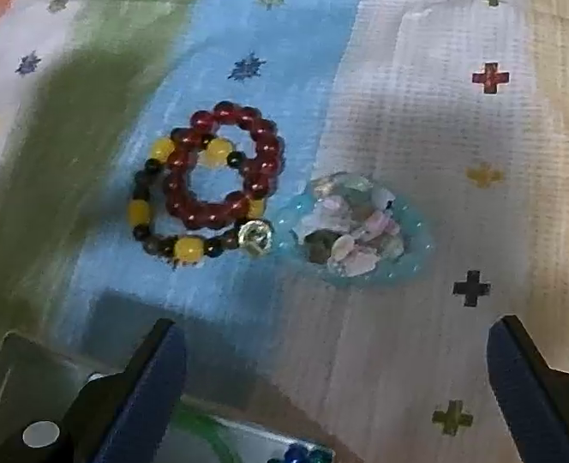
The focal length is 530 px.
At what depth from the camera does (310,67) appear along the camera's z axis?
29.1 centimetres

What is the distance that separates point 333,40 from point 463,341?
185 millimetres

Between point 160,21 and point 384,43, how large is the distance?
161 millimetres

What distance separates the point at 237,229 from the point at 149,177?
0.211 ft

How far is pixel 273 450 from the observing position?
0.21 meters

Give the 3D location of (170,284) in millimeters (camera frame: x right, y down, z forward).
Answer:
(-57, 26, 257)

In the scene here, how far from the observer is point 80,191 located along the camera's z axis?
11.51 inches

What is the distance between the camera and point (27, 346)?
0.19 metres

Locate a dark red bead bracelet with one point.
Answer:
[185,193]

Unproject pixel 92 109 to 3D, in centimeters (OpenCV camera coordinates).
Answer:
(-12.5, -7.7, 32.0)

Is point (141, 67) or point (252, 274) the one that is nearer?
point (252, 274)

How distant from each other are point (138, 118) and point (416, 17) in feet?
0.58

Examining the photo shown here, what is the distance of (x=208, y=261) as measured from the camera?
258mm

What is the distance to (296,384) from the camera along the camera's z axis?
225 mm

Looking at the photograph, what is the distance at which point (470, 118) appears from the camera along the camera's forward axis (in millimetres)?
251

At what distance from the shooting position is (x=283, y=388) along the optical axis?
0.23 metres

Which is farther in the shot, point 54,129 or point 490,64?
point 54,129

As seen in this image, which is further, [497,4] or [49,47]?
[49,47]
